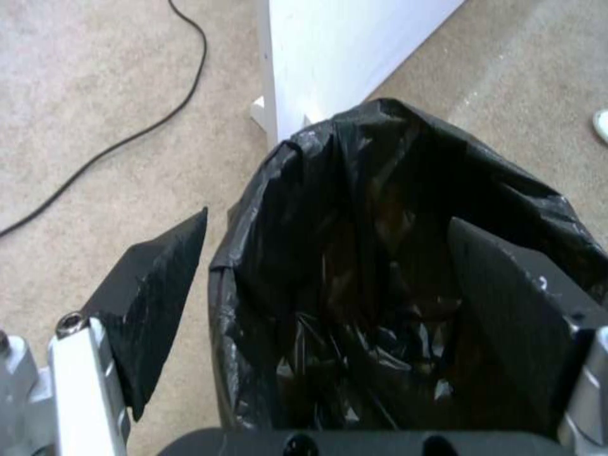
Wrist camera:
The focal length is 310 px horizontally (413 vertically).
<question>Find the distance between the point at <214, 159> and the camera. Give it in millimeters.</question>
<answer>606</answer>
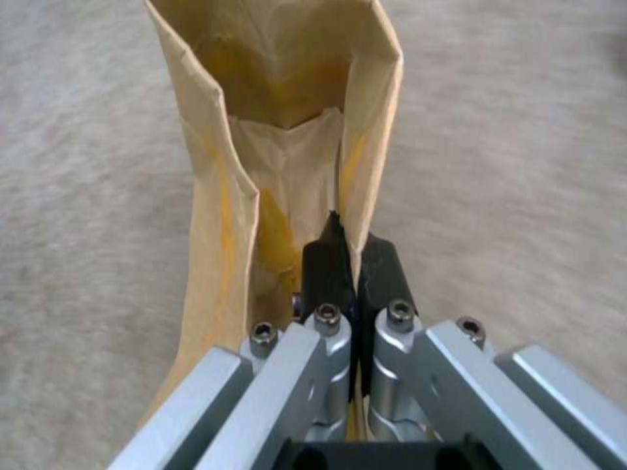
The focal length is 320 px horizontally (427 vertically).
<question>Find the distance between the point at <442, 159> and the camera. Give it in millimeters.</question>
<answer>224</answer>
